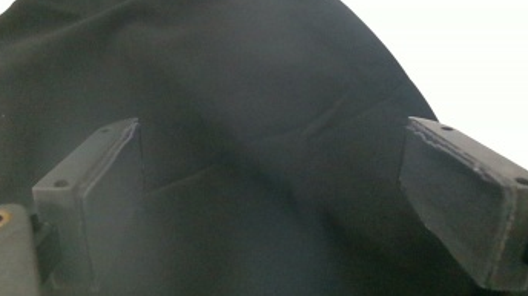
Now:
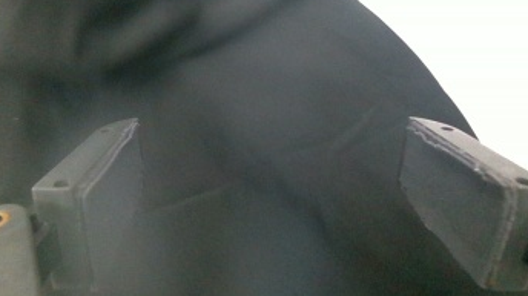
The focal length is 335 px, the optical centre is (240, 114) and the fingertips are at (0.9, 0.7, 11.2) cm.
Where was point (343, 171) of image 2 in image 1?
[314, 154]
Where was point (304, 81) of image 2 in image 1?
[279, 72]
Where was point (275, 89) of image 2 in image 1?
[251, 81]
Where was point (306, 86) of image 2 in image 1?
[280, 77]
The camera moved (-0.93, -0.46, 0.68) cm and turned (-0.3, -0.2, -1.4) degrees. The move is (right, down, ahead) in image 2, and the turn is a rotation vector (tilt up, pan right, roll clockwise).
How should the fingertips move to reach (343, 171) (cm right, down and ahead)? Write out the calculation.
Same point in image 1: (314, 154)
Lens distortion: small
Corrected for the turn = (314, 154) rotated by (0.3, 0.2, 1.4) degrees = (314, 154)
Disparity in x = 314 - 343 = -29 px
Pixels from centre = 314 - 240 = 74 px
Depth = (focal length * move right - pixels from centre * move ahead) / disparity = (335 * (-0.93) - 74 * 0.68) / (-29) = (-311.55 - 50.32) / (-29) = -361.87 / (-29) = 12.5 cm
Right of the camera = (x - centre x) * depth / focal length = (343 - 240) * 12.5 / 335 = 3.8 cm
Down from the camera = (y - centre y) * depth / focal length = (171 - 114) * 12.5 / 335 = 2.1 cm
From the fingertips = (right, down, depth) - fingertips = (3.8, 2.1, 12.5) - (0.9, 0.7, 11.2) = (2.9, 1.4, 1.3) cm
Between the fingers? maybe
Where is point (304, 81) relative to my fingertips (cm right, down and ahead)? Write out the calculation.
Same point in image 1: (279, 72)
Lens distortion: small
Corrected for the turn = (279, 72) rotated by (0.3, 0.2, 1.4) degrees = (281, 71)
Disparity in x = 281 - 304 = -23 px
Pixels from centre = 281 - 240 = 41 px
Depth = (focal length * move right - pixels from centre * move ahead) / disparity = (335 * (-0.93) - 41 * 0.68) / (-23) = (-311.55 - 27.88) / (-23) = -339.43 / (-23) = 14.8 cm
Right of the camera = (x - centre x) * depth / focal length = (304 - 240) * 14.8 / 335 = 2.8 cm
Down from the camera = (y - centre y) * depth / focal length = (81 - 114) * 14.8 / 335 = -1.5 cm
From the fingertips = (right, down, depth) - fingertips = (2.8, -1.5, 14.8) - (0.9, 0.7, 11.2) = (1.9, -2.2, 3.6) cm
Between the fingers? no
